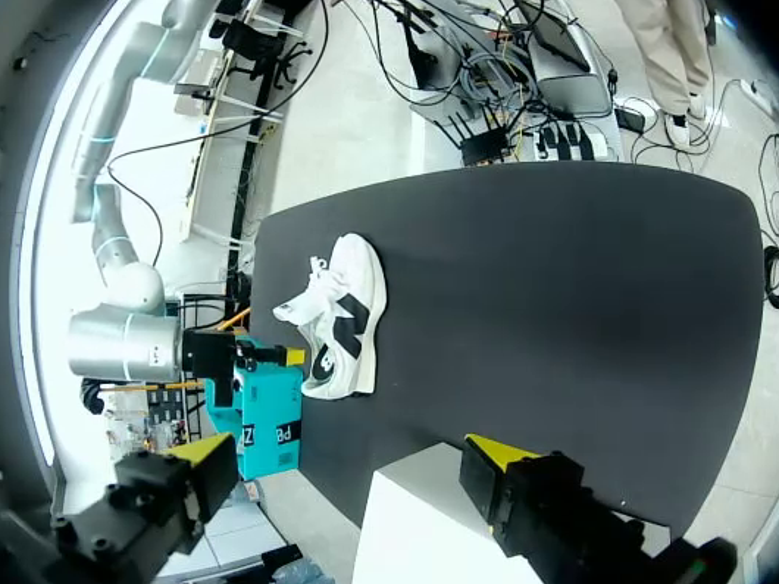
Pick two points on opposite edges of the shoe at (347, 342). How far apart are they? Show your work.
True size ≈ 26.3 cm
Edges: (315, 256), (367, 395)
Size in pixels = √((367 − 315)² + (395 − 256)²) = 148 px
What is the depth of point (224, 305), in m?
3.360
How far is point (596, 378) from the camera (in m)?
0.259
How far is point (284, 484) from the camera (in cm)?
260.0
